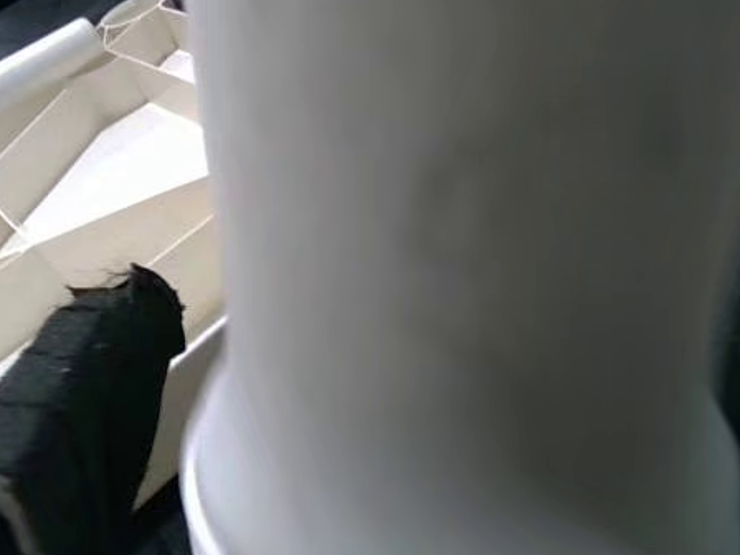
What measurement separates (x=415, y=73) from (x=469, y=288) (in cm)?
2.0

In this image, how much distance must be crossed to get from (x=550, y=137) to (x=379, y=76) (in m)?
0.02

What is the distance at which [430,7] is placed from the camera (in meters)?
0.06

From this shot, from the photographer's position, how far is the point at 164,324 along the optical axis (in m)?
0.09

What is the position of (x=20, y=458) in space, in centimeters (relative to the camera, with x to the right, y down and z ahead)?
(-3.2, 1.6, 6.0)

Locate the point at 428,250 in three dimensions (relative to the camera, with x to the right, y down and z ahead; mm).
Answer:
(5, -3, 61)

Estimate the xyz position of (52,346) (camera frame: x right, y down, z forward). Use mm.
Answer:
(-36, 8, 74)

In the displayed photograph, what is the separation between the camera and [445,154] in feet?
0.20

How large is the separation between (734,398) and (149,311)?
7.2 cm

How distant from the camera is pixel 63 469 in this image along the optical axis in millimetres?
65

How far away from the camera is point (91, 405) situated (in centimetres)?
7.0

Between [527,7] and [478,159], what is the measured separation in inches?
0.56

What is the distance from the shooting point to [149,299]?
0.292 feet

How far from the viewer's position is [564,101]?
61mm

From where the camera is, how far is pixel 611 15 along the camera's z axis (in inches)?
2.37

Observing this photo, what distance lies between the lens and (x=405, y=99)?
0.202 feet
